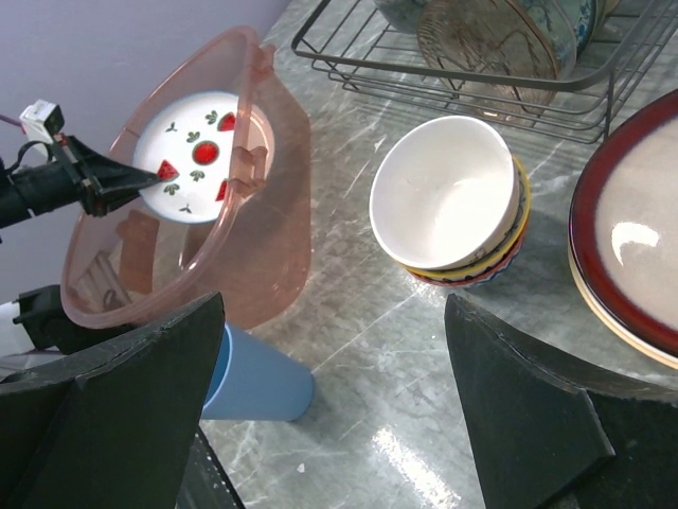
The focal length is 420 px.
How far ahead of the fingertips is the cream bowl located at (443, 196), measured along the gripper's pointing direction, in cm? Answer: 18.4 cm
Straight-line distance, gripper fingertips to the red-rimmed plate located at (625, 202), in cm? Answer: 27.4 cm
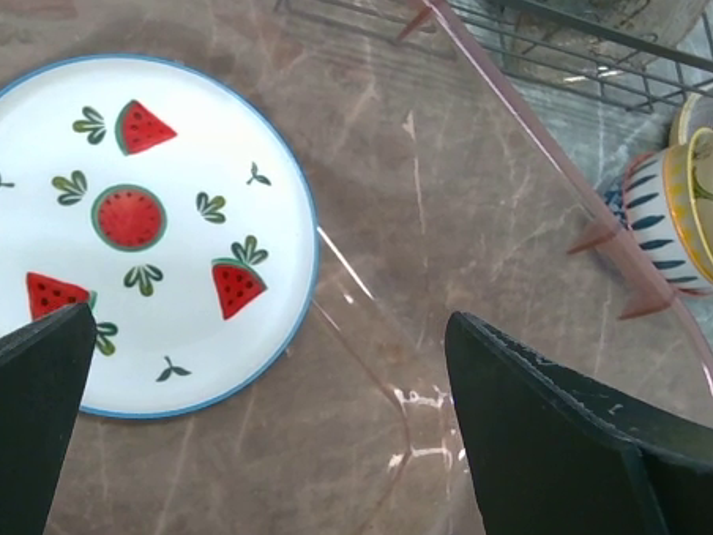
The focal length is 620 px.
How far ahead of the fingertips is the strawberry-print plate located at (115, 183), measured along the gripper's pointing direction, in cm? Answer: 16.9 cm
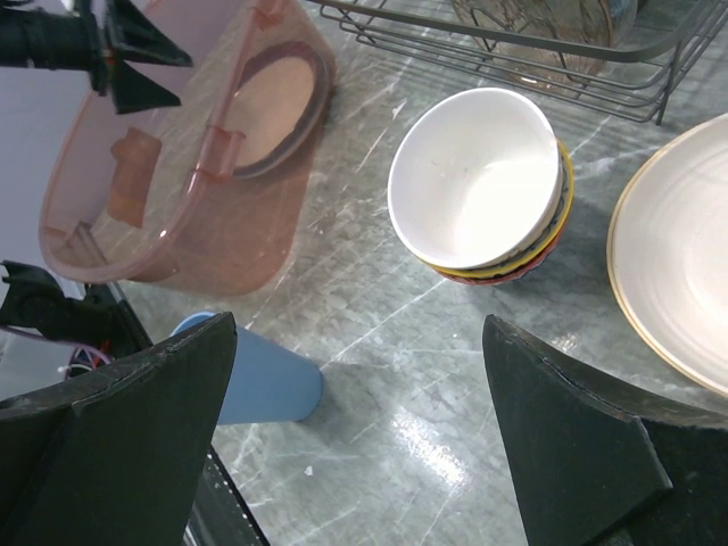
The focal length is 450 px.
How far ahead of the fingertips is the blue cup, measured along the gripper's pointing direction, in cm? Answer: 8.0 cm
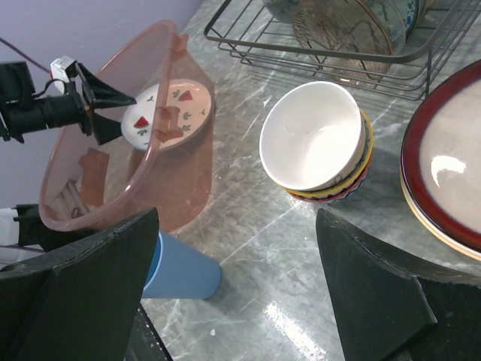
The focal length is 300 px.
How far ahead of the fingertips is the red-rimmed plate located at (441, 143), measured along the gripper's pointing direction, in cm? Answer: 14.8 cm
